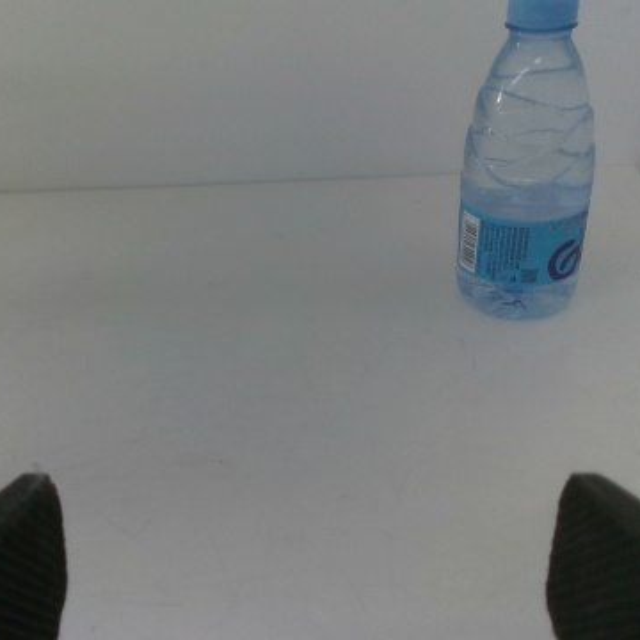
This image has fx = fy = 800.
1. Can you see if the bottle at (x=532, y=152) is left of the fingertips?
No
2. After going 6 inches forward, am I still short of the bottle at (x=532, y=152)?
Yes
